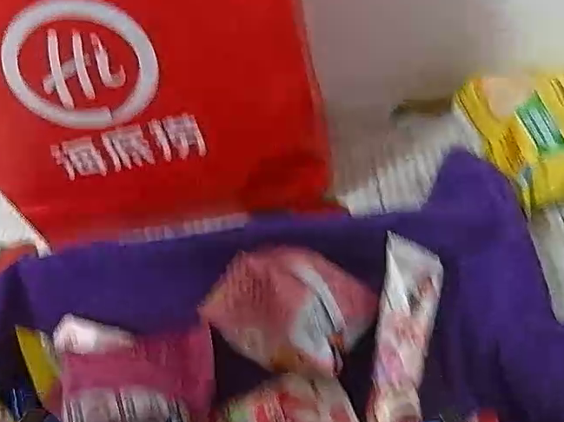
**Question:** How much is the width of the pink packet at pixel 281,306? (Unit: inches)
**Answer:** I'd say 2.8 in.

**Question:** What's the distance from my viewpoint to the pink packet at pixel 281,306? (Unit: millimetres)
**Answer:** Looks like 255 mm.

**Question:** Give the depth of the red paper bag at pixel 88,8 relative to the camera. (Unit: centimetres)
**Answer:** 22.0 cm or so.

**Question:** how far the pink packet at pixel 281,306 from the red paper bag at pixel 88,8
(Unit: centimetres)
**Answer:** Roughly 17.0 cm.

